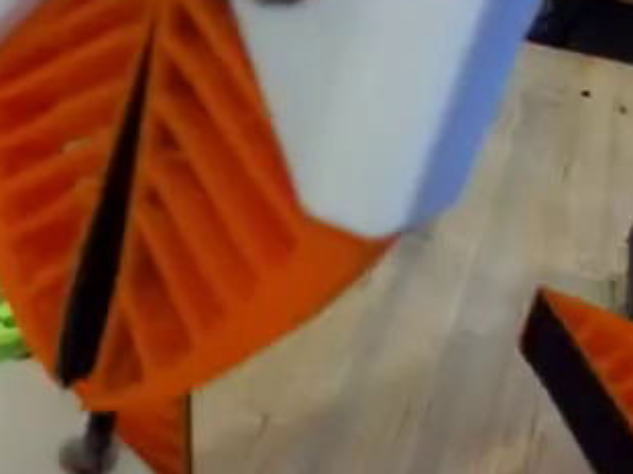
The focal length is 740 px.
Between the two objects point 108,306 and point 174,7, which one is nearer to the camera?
point 174,7

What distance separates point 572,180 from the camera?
0.66 metres

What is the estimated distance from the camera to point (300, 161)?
0.349 ft

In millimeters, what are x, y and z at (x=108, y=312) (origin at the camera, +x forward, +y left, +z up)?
(138, 40, -14)

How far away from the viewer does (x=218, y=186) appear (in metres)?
0.12

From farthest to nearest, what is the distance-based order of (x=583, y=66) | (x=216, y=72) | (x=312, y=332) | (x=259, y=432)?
1. (x=583, y=66)
2. (x=312, y=332)
3. (x=259, y=432)
4. (x=216, y=72)

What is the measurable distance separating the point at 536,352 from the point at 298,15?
0.13 m

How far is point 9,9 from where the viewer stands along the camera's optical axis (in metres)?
0.12

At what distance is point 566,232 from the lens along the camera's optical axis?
0.59 m

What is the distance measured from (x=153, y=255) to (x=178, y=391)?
0.03 metres

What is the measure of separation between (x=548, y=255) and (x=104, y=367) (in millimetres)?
468

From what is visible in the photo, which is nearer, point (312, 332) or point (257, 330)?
point (257, 330)

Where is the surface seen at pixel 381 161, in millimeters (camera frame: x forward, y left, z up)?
(101, -8, 10)

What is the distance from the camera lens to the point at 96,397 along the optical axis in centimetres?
13.6

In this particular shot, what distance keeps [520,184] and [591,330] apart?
1.529ft

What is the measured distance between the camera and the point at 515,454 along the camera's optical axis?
1.281 feet

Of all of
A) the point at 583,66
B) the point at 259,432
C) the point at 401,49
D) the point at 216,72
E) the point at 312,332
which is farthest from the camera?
the point at 583,66

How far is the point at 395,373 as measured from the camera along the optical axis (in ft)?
1.39

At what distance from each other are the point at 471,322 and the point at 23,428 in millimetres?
381

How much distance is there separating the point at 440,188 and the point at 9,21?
0.263 ft

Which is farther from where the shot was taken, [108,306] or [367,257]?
[108,306]

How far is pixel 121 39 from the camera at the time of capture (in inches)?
4.91

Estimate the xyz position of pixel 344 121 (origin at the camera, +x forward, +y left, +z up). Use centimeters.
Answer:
(10.1, -0.3, 1.5)
